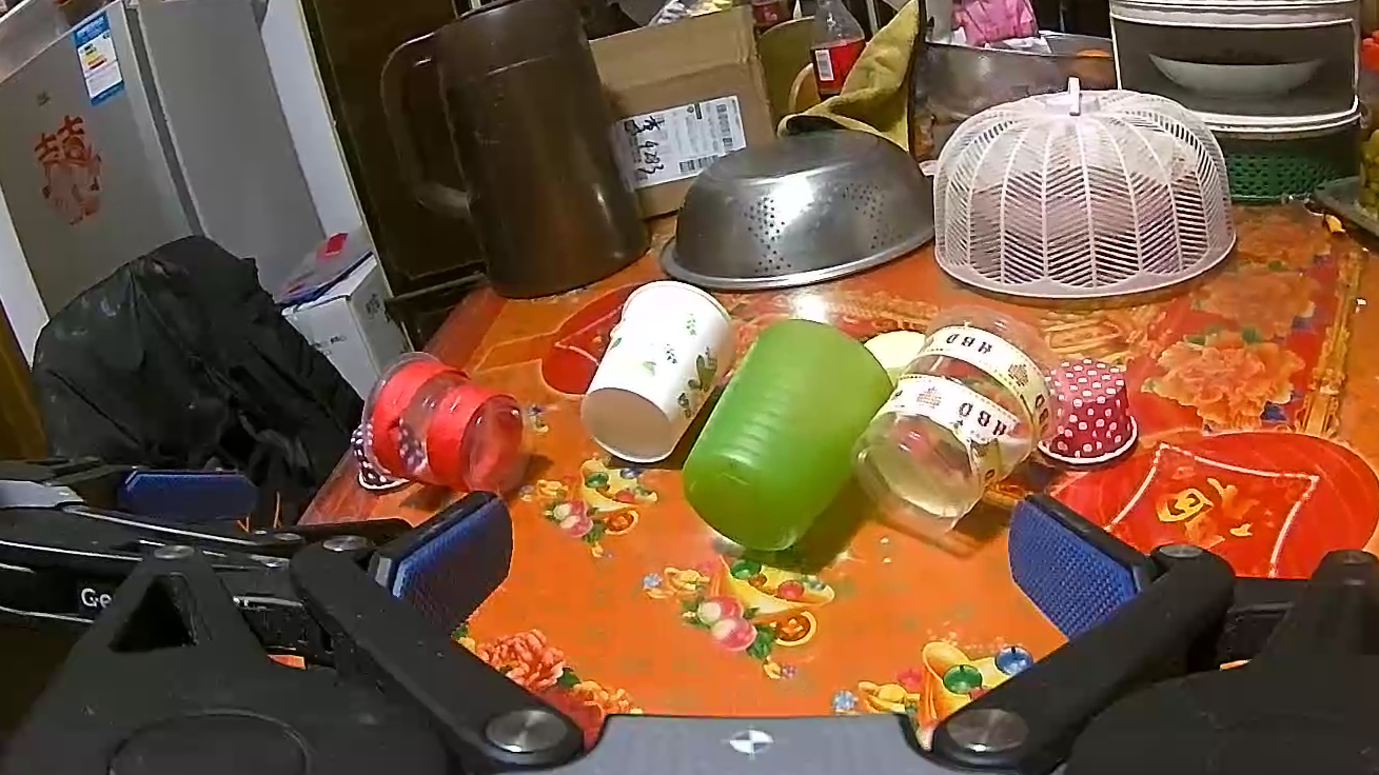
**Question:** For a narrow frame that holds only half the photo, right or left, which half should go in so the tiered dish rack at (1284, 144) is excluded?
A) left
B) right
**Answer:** A

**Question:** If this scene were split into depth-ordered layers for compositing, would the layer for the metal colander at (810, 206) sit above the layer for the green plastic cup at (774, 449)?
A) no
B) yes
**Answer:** A

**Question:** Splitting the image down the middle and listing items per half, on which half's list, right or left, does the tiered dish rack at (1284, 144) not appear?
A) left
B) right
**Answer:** A

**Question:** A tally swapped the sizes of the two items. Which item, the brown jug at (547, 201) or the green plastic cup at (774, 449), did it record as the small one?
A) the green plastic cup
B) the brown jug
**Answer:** B

